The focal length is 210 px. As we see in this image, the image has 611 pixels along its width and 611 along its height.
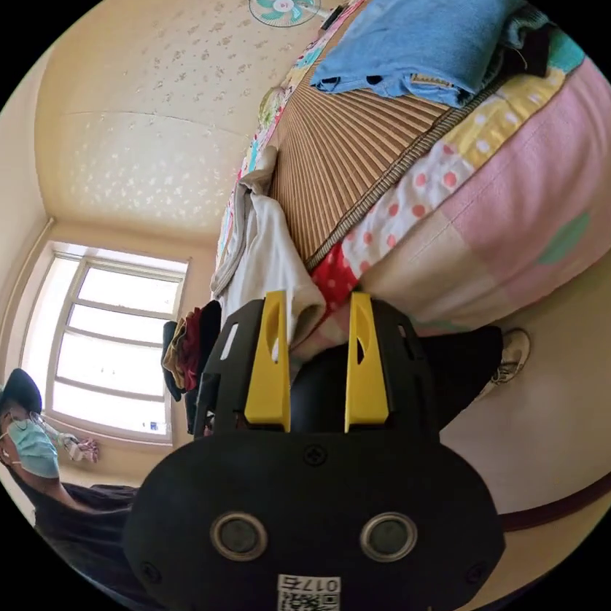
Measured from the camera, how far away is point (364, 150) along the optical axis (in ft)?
0.558

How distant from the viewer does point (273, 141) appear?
0.723m

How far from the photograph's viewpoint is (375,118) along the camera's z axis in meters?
0.162

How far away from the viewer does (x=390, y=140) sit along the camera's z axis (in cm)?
14.1

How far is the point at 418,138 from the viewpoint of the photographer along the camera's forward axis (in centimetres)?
11.5
